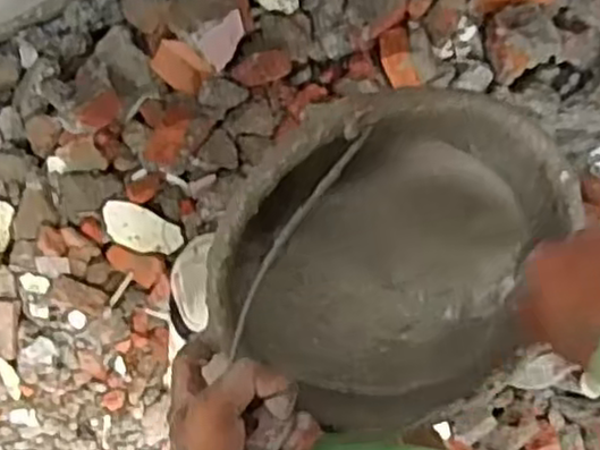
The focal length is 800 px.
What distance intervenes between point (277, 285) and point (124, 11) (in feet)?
3.145

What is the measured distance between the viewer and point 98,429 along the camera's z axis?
4.271 ft

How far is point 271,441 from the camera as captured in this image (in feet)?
1.464

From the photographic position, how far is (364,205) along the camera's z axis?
0.615 metres

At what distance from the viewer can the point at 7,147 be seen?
1.326 metres

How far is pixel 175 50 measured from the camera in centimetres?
133.3

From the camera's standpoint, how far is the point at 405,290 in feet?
2.020

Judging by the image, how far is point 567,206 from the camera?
23.73 inches

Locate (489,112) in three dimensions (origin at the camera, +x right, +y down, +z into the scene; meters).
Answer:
(0.114, -0.070, 0.559)

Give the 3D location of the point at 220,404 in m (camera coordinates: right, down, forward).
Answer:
(-0.045, 0.098, 0.429)

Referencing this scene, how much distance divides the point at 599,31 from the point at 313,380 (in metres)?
1.039

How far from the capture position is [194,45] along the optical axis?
1.281 meters

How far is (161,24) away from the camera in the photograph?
1.337 m

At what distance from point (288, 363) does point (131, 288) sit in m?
0.809

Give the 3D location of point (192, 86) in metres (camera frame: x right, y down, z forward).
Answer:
(-0.187, -0.226, 1.334)

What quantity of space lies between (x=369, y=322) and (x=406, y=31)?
833 millimetres
